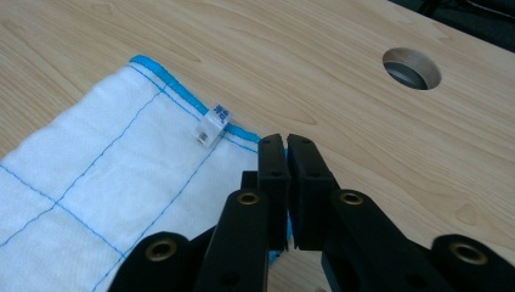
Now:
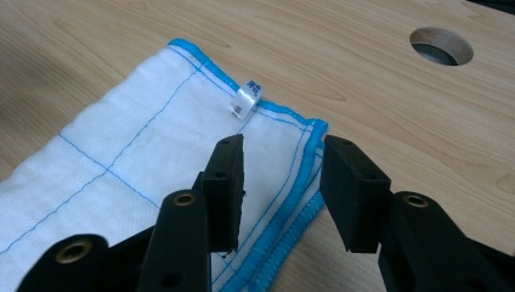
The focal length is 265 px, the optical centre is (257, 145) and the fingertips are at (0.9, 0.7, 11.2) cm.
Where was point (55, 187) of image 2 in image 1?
out of view
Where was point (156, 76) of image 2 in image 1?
[114, 97]
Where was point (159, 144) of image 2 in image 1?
[116, 174]
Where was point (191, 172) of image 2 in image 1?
[151, 205]
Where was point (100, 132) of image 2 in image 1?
[48, 161]
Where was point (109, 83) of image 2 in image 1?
[65, 99]
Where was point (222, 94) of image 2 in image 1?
[188, 117]
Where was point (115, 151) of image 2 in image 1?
[66, 182]
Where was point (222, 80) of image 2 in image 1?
[189, 102]
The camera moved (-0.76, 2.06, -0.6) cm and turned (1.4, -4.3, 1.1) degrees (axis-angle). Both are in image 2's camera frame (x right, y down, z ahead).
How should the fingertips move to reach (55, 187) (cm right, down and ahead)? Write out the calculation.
Same point in image 1: out of view, so can't triangulate
Estimated depth ≈ 13.7 cm
Right of the camera ≈ -10.6 cm
Down from the camera ≈ 2.2 cm
Offset = (right, down, depth) - fingertips = (-10.6, 2.2, 13.7) - (0.9, 0.7, 11.2) = (-11.5, 1.5, 2.5) cm
Between the fingers? no
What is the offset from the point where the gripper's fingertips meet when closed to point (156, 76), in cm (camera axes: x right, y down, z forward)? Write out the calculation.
Same point in image 1: (114, 97)
Lens distortion: small
Corrected for the turn = (114, 97) rotated by (-1.4, 4.3, -1.1) degrees = (138, 108)
Parallax in y = 108 - 76 = 32 px
Pixels from centre = 108 - 145 = -37 px
Depth = (focal length * move down - pixels from centre * move ahead) / parallax = (265 * 2.06 - (-37) * (-0.6)) / 32 = (545.9 - 22.2) / 32 = 523.7 / 32 = 16.4 cm
Right of the camera = (x - centre x) * depth / focal length = (156 - 257) * 16.4 / 265 = -6.3 cm
Down from the camera = (y - centre y) * depth / focal length = (76 - 145) * 16.4 / 265 = -4.3 cm
Offset = (right, down, depth) - fingertips = (-6.3, -4.3, 16.4) - (0.9, 0.7, 11.2) = (-7.2, -5.0, 5.2) cm
Between the fingers? no
